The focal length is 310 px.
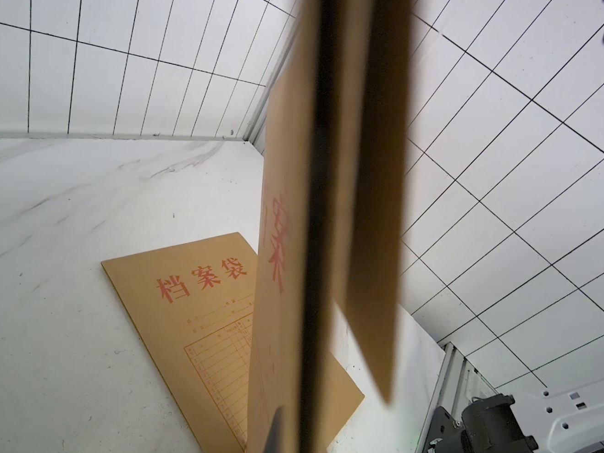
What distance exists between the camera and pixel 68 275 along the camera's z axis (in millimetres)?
339

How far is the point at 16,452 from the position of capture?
8.80 inches

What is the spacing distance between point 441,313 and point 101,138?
2.543 feet

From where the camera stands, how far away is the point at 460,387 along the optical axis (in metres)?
0.62

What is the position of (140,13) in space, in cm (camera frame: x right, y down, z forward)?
(-25.7, -31.6, 49.1)

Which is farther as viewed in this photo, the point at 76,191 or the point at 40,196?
the point at 76,191

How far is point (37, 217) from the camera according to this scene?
36.6cm

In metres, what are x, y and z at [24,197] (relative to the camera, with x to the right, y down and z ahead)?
(-0.355, -0.034, 0.373)

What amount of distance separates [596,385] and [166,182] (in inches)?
25.64

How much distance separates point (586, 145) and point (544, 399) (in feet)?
1.29

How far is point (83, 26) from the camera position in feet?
1.47

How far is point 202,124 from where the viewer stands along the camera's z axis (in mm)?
734

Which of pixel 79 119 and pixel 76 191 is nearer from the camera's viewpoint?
pixel 76 191

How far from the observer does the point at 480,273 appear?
65.4 cm

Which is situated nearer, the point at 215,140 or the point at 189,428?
the point at 189,428

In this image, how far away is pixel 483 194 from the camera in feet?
2.06

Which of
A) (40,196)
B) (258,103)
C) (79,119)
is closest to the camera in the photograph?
(40,196)

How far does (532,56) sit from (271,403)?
2.245ft

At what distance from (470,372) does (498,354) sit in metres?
0.07

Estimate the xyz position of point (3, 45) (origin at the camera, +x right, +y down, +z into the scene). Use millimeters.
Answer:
(-396, -224, 396)

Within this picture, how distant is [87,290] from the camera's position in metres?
0.34

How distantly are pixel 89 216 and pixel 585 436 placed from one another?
2.143ft

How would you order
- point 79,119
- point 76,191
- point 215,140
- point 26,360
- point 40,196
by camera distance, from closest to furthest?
point 26,360 → point 40,196 → point 76,191 → point 79,119 → point 215,140
